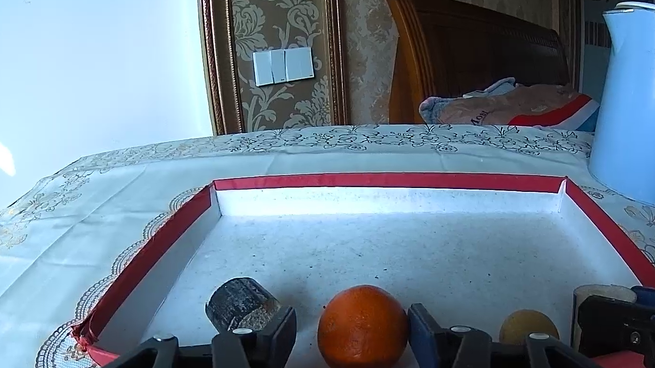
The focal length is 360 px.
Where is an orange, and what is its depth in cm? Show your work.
Pixel: (362, 325)
Edge pixels: (329, 365), (395, 299)
Apparent span = √((395 − 329)² + (365 − 299)²) = 93 px
Physical span ≈ 3.7 cm
Depth = focal length × physical span ÷ apparent span = 360 × 3.7 ÷ 93 = 14.3 cm
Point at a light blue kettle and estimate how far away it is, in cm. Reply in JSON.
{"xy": [653, 128], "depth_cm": 28.0}
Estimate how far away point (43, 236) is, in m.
0.298
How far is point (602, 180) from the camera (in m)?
0.354
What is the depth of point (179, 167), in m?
0.450
